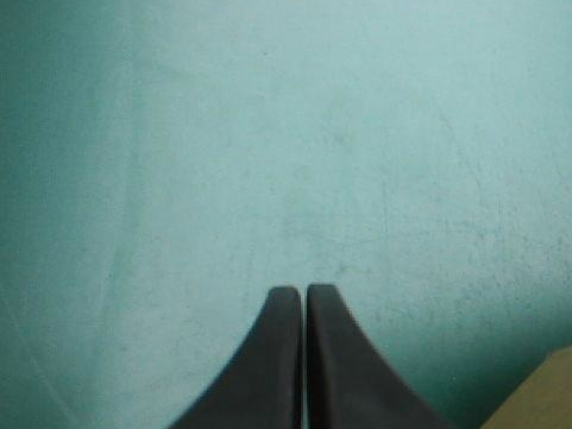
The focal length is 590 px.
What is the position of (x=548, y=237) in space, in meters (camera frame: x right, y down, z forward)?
(0.185, 0.016, 0.415)

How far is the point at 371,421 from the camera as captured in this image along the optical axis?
7.3 centimetres

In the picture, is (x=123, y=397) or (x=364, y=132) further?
(x=364, y=132)

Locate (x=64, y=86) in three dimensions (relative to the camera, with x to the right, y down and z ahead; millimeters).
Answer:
(-115, -67, 305)

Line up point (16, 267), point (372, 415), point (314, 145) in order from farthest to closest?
point (314, 145)
point (16, 267)
point (372, 415)

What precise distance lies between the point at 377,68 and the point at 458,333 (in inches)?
7.13

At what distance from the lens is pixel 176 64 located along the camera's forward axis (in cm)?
33.5

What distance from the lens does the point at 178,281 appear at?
30.1 cm

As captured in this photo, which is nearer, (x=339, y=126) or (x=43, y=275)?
(x=43, y=275)

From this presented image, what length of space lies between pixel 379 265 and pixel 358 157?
2.73 inches

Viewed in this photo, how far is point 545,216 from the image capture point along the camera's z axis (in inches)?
16.54

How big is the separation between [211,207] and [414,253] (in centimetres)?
13.1

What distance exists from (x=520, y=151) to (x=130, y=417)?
320 millimetres

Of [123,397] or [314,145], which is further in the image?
[314,145]

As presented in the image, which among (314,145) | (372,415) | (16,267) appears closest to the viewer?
(372,415)

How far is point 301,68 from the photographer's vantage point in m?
0.37

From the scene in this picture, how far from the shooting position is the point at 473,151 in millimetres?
411

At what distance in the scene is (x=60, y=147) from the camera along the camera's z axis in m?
0.29

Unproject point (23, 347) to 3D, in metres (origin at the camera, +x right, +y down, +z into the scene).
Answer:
(-0.114, 0.057, 0.265)

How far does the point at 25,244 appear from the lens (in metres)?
0.28

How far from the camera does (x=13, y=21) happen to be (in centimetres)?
30.4

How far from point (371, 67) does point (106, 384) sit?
256mm

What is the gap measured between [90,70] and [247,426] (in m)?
0.28
